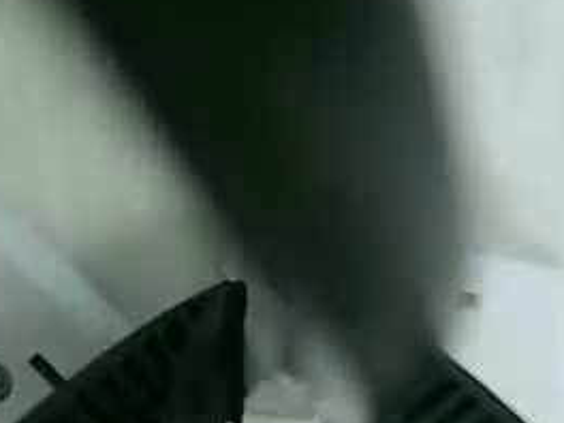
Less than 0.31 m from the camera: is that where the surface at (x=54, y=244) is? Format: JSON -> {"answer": true}
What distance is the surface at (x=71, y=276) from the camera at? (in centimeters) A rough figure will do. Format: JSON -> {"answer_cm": 13}
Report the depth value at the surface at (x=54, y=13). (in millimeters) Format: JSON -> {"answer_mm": 122}
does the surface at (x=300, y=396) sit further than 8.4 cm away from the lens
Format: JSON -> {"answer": true}
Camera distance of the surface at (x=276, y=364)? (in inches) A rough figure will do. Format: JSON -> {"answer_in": 5}
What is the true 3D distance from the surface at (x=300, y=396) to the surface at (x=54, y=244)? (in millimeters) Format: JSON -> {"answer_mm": 37}
